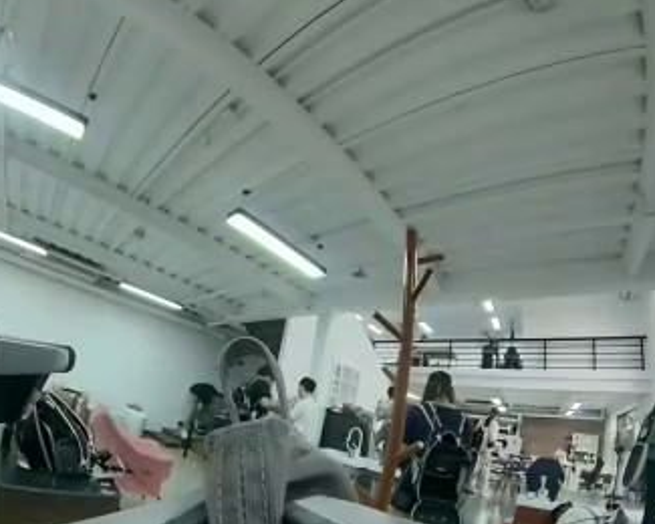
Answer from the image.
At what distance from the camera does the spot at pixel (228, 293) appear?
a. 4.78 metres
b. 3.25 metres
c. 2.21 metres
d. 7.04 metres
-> a. 4.78 metres
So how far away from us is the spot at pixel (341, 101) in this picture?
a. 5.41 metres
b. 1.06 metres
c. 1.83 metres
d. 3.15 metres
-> c. 1.83 metres
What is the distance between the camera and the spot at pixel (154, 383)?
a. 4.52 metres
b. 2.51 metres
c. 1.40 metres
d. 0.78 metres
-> a. 4.52 metres
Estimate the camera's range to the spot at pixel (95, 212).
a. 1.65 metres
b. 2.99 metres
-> b. 2.99 metres
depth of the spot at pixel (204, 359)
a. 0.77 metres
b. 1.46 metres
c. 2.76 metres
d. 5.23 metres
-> d. 5.23 metres
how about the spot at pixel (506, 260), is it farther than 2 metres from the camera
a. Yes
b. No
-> a. Yes
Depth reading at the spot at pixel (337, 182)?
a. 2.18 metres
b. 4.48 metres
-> a. 2.18 metres
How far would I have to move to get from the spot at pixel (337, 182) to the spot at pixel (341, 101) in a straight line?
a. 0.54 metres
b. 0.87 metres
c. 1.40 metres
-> a. 0.54 metres
